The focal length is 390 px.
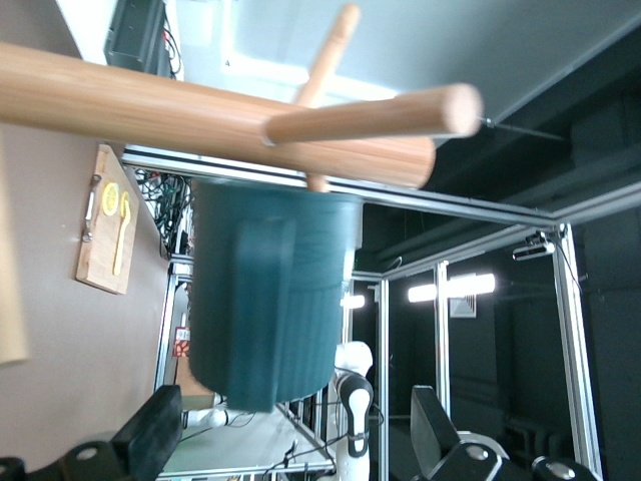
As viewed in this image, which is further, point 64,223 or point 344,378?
point 344,378

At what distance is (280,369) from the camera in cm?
16.2

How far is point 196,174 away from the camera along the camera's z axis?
0.87m

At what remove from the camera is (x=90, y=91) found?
0.12 meters

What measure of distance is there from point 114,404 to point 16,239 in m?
0.74

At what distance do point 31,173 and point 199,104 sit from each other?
1.441ft

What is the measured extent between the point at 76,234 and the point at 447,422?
25.69 inches

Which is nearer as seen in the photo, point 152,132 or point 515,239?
point 152,132

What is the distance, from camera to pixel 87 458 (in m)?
0.10

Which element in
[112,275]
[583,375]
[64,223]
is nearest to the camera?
[64,223]

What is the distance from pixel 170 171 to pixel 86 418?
531 mm

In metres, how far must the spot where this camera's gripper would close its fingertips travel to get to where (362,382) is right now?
1.10

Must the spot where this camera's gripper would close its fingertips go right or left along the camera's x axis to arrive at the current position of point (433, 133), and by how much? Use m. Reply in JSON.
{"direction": "right", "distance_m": 0.037}

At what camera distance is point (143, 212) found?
1171 millimetres

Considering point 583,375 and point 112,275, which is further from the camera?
point 583,375

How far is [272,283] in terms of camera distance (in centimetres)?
15.3

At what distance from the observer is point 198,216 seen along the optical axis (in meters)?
0.16

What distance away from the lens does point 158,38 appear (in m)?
0.79

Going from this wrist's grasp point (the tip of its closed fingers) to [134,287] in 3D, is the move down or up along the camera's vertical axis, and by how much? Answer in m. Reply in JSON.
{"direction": "down", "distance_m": 0.061}

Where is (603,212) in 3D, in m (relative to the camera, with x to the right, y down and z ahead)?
(0.765, -0.087, 1.052)

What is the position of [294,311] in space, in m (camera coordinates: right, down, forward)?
(-0.012, 0.027, 0.161)

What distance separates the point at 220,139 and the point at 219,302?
0.210 feet

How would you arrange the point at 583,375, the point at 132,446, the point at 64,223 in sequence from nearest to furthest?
the point at 132,446 → the point at 64,223 → the point at 583,375

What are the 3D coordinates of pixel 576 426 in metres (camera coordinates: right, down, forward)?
(0.688, 0.495, 1.048)

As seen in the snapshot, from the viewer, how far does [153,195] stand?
4.252 feet

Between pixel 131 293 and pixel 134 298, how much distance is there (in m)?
0.05

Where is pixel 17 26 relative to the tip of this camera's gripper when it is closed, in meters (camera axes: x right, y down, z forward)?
(-0.304, -0.286, 0.234)
